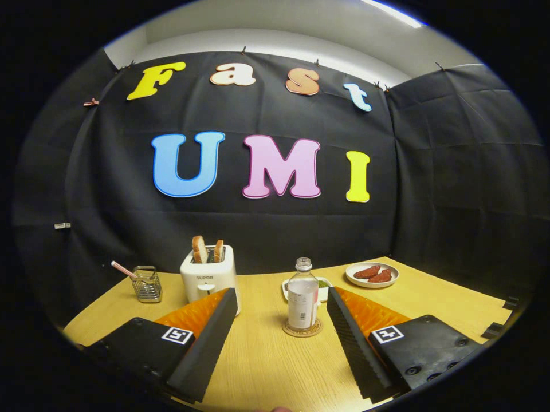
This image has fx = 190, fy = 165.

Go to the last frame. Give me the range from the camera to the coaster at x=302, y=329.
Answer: about 0.316 m
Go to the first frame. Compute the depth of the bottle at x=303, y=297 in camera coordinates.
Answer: about 0.305 m
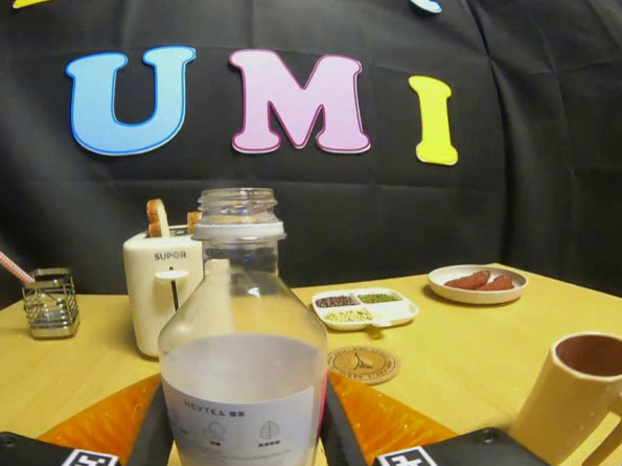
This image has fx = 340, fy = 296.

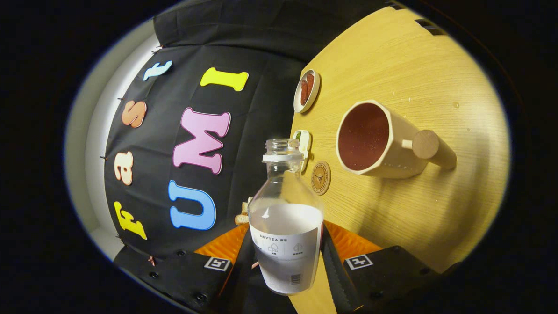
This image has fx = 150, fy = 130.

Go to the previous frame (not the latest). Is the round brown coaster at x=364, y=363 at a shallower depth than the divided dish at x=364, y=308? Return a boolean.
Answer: true
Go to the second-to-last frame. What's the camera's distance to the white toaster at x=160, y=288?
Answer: about 0.336 m
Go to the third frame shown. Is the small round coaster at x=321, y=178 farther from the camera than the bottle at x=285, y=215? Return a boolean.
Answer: true
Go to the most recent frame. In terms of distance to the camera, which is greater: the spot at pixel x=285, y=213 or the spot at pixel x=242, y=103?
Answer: the spot at pixel x=242, y=103
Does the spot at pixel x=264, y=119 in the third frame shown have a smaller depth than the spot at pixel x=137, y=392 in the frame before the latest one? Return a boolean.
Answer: false
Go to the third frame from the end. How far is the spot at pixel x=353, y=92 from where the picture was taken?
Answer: about 0.892 m
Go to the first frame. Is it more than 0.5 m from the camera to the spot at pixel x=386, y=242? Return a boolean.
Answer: true
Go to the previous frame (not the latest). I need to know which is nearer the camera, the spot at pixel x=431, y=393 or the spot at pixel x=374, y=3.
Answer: the spot at pixel x=431, y=393
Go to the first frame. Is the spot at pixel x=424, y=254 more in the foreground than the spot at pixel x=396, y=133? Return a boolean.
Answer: true
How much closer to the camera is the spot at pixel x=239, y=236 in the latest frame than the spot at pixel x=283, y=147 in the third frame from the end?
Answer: 0.648 m
